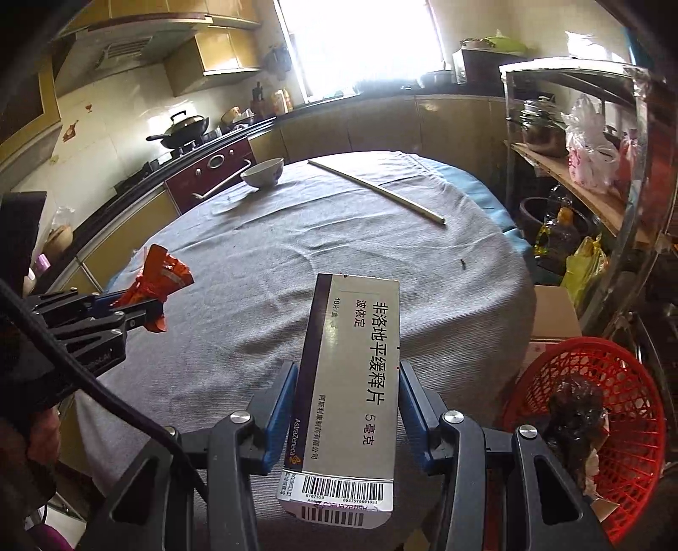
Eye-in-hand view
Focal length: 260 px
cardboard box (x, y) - x=555, y=311
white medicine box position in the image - x=354, y=381
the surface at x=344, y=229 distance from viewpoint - 34.6 centimeters
